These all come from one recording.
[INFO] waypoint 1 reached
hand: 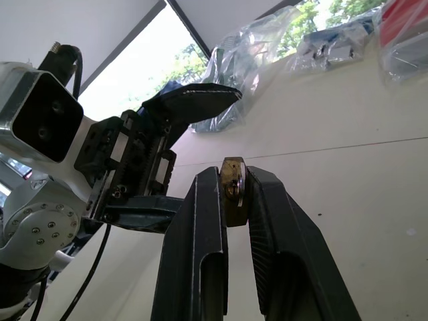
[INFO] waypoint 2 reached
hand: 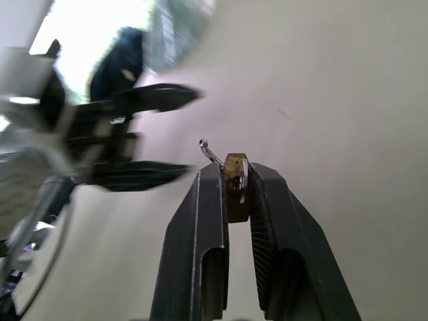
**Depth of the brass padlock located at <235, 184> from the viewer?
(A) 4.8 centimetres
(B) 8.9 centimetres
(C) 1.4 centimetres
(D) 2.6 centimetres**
B

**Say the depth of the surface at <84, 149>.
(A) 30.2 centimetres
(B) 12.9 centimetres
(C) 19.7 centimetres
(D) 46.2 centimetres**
C

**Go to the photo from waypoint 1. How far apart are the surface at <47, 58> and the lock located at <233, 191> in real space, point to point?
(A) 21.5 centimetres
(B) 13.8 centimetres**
B

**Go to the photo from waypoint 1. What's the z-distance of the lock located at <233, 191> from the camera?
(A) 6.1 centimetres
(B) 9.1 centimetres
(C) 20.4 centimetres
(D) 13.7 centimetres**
B

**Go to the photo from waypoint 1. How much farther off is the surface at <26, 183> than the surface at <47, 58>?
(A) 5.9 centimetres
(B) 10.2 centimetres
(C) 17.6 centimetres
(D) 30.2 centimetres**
A

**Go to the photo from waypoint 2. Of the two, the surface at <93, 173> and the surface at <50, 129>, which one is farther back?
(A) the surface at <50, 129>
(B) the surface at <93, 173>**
B

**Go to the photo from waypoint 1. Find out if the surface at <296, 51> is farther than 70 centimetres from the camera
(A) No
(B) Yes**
A

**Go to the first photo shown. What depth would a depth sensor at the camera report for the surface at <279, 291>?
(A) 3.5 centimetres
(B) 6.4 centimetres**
B

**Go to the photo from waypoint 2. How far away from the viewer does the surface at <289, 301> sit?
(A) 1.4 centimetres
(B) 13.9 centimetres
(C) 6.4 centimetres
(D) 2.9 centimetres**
C

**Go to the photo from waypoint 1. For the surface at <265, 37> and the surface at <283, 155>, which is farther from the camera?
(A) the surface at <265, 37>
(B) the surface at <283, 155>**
A

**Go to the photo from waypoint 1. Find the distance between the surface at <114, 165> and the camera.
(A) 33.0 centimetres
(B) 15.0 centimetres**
B

